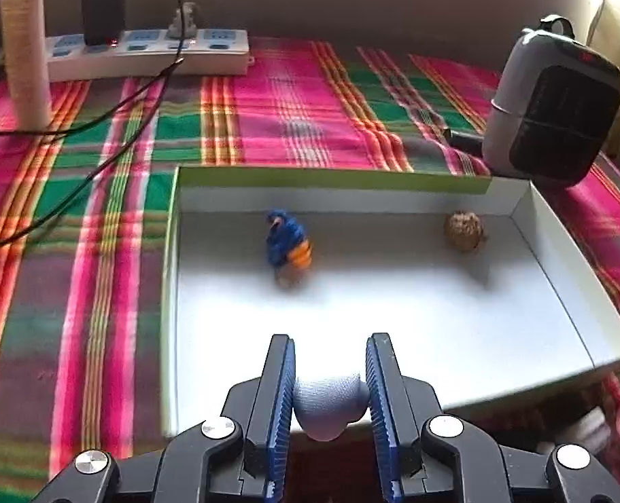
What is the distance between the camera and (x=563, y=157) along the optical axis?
0.304m

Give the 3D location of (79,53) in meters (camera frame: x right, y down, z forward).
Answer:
(-0.226, -0.189, 0.330)

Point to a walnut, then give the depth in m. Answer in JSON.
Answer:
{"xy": [465, 229], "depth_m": 0.242}

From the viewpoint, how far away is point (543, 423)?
0.592 ft

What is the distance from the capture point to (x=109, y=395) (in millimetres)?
161

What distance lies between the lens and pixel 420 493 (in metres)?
0.064

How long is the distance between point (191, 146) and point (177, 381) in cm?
17.8

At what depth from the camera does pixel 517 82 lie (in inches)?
10.81

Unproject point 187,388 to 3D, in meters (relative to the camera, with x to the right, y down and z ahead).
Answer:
(-0.053, 0.059, 0.170)

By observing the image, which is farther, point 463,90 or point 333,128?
point 463,90

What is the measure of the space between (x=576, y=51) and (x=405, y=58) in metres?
0.289

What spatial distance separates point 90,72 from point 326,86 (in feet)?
0.777

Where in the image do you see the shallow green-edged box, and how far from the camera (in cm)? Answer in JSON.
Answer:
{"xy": [566, 273], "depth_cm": 23.6}

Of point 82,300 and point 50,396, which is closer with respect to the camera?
point 50,396

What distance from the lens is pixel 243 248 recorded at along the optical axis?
9.03 inches

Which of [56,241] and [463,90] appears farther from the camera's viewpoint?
[463,90]

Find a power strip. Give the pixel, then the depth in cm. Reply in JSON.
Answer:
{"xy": [145, 53], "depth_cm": 34.3}

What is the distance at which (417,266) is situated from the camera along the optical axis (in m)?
0.242

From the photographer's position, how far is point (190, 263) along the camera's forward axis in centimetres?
21.6

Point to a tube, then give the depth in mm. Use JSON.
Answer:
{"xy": [23, 40], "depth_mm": 224}

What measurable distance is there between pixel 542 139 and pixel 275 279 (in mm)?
243
